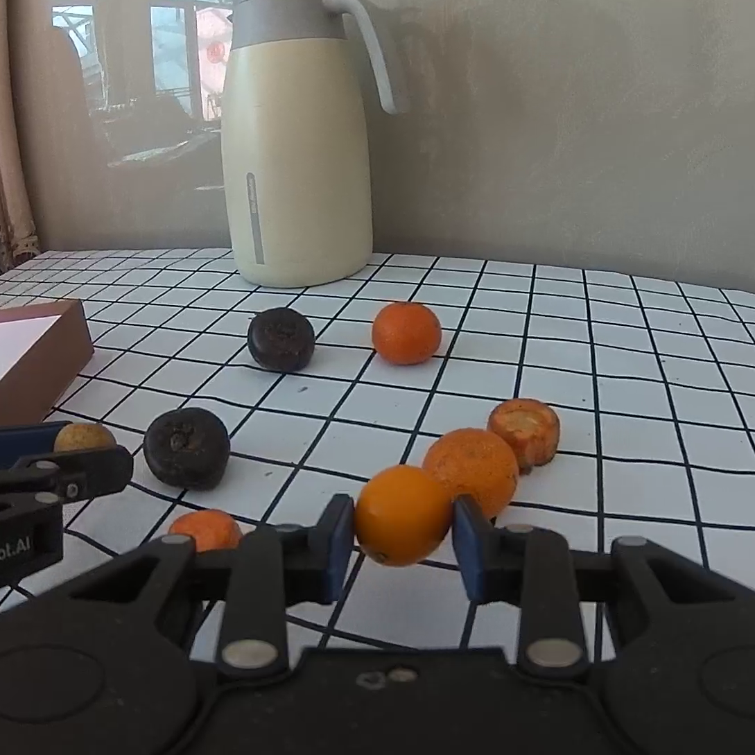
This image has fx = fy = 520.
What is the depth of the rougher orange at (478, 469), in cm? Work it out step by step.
Real size ≈ 3.8 cm
Edges: (442, 436), (511, 499)
Size in pixels = √((511 - 442)² + (499 - 436)²) = 93 px
Distance from the camera = focal length · real size / size in pixels = 520 · 3.8 / 93 = 21.2 cm
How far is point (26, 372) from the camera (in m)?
0.257
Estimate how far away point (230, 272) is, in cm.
48.3
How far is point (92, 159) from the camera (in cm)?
58.1
